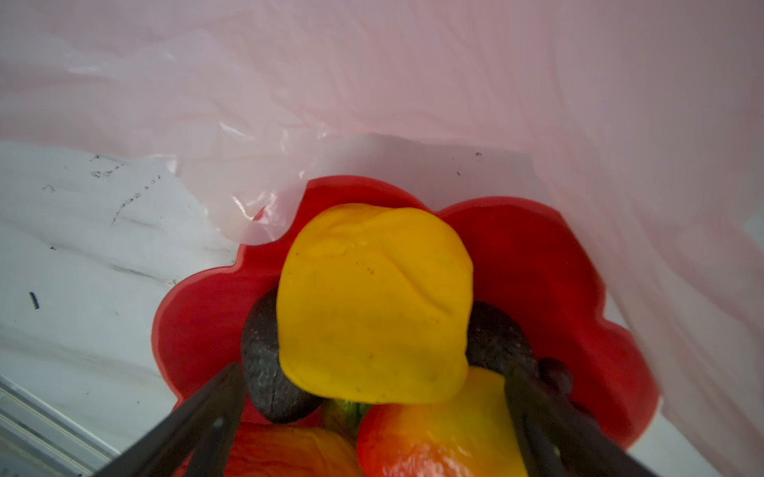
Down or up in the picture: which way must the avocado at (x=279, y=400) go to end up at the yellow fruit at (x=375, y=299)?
up
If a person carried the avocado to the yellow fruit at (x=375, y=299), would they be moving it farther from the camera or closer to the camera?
closer
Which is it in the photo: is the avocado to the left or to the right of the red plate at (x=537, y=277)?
left
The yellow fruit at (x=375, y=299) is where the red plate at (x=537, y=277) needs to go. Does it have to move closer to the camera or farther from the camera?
closer
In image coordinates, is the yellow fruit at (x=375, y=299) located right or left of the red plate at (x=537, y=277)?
left
